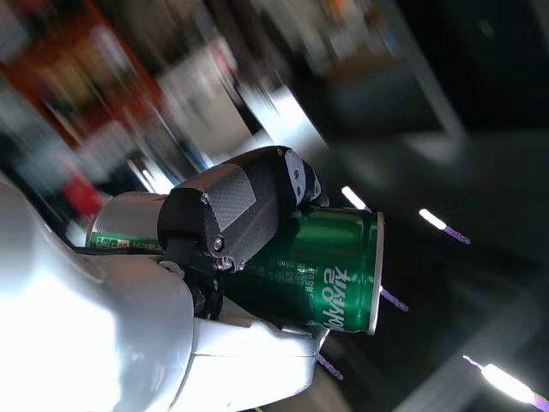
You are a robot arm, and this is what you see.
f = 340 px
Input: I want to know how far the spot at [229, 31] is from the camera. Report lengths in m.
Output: 2.03 m
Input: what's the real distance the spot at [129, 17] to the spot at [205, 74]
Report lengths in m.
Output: 0.51 m
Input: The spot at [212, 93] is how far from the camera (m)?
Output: 1.94 m
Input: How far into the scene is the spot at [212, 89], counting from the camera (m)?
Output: 1.94 m
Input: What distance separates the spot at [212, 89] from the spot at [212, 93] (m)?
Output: 0.02 m
